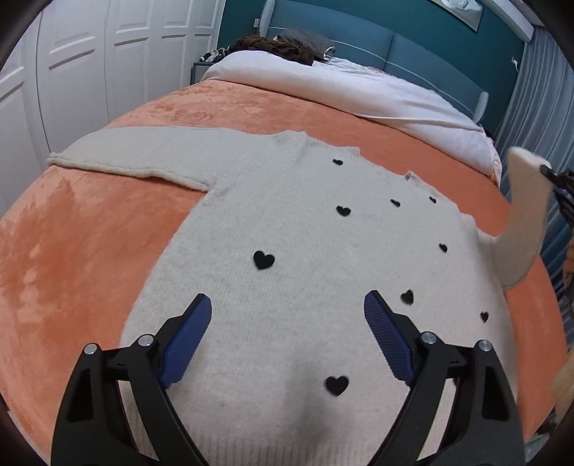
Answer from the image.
<question>camera to the spot at pixel x=316, y=217 distance pls</question>
<answer>About 24.9 cm</answer>
<question>camera to the sweater at pixel x=287, y=272 distance pls</question>
<answer>About 19.1 cm</answer>
<question>camera to the spot at pixel x=215, y=272 distance pls</question>
<answer>About 17.3 cm</answer>
<question>camera to the spot at pixel x=372, y=161 distance pls</question>
<answer>About 43.9 cm</answer>
<question>camera to the spot at pixel x=443, y=269 distance pls</question>
<answer>About 24.3 cm</answer>
